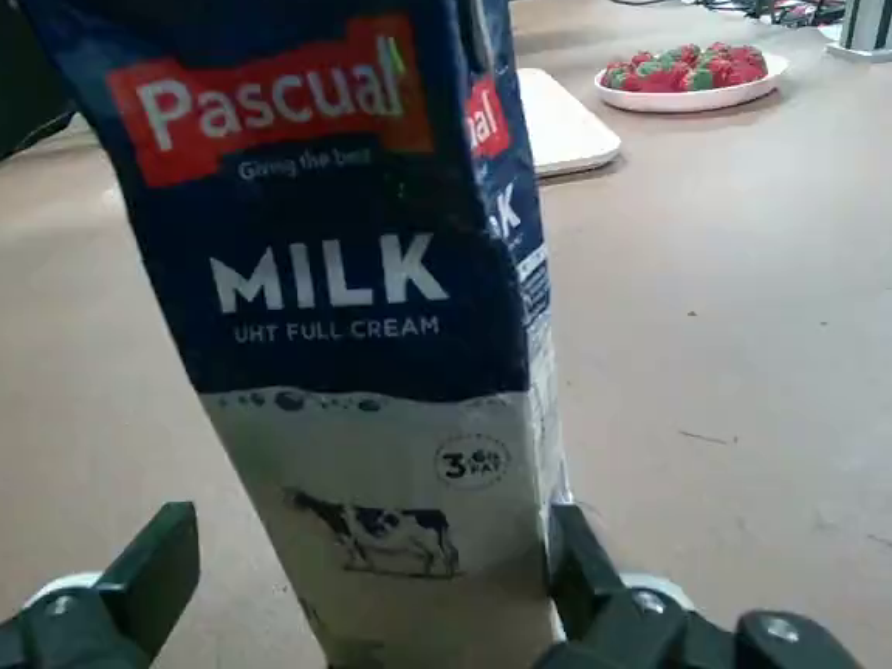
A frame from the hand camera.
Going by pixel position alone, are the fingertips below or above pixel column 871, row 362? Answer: below
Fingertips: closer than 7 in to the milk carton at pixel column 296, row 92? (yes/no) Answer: yes
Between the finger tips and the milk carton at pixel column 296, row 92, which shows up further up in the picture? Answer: the milk carton at pixel column 296, row 92
